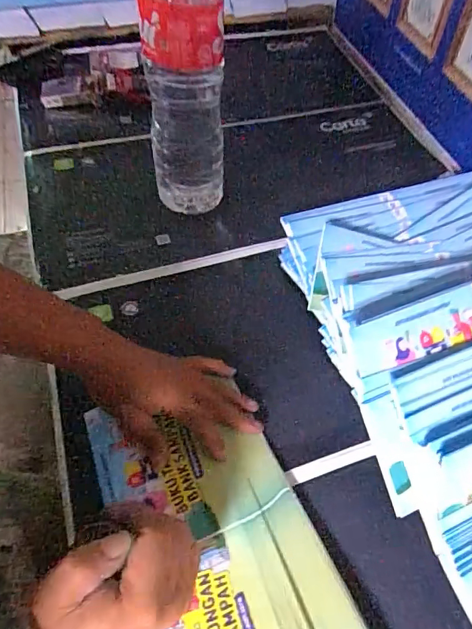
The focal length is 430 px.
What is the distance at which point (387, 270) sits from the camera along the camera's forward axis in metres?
0.47

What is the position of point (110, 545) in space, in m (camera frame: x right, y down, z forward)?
(-0.068, 0.131, 0.244)

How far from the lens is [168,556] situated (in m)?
0.27

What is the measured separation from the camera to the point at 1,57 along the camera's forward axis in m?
0.87

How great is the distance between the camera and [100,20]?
83.4cm

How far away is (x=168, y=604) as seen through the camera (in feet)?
0.83

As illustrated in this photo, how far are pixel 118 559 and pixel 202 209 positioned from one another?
0.46 meters

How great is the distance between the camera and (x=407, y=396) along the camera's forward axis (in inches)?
13.57

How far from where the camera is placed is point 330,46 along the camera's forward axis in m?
0.83

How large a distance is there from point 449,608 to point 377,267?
1.072 ft

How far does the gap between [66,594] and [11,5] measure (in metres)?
0.96

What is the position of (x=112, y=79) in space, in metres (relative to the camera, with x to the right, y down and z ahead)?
(-0.204, -0.402, 0.808)

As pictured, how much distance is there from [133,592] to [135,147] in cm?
59.3

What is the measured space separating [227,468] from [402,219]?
1.197 ft

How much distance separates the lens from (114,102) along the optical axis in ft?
2.44

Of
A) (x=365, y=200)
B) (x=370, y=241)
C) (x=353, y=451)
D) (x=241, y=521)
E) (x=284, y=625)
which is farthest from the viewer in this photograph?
(x=365, y=200)

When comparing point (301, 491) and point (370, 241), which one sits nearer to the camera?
point (301, 491)

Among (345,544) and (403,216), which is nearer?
(345,544)

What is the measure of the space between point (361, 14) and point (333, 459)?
80.9 cm

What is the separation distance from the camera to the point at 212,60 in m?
0.47

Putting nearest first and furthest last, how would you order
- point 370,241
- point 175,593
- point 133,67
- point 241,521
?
point 175,593, point 241,521, point 370,241, point 133,67

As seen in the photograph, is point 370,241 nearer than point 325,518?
No

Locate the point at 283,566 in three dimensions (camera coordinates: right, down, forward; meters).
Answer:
(0.040, 0.205, 0.336)
